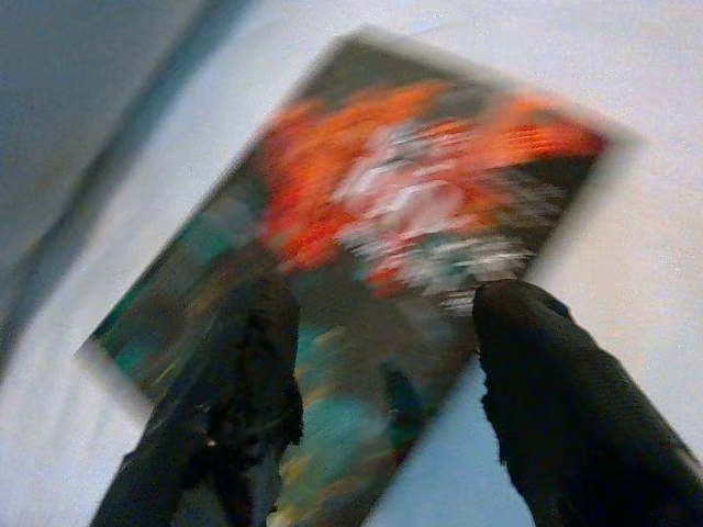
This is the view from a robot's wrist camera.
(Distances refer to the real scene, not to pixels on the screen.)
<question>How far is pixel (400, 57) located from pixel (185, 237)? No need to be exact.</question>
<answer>15 cm</answer>
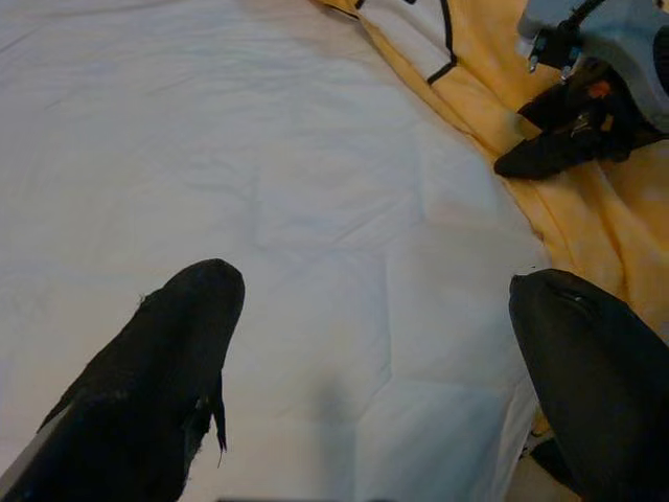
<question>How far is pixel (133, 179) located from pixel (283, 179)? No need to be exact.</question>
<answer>13 cm</answer>
